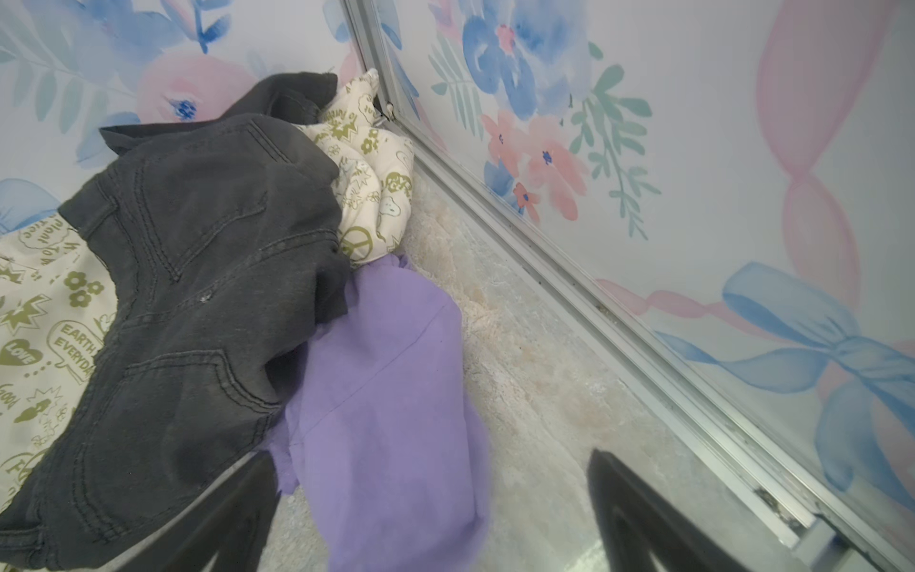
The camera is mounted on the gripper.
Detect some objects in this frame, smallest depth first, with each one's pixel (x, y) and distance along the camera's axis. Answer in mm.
- purple cloth: [385, 444], 212 mm
- black denim garment: [217, 241], 262 mm
- cream printed fabric: [373, 188], 303 mm

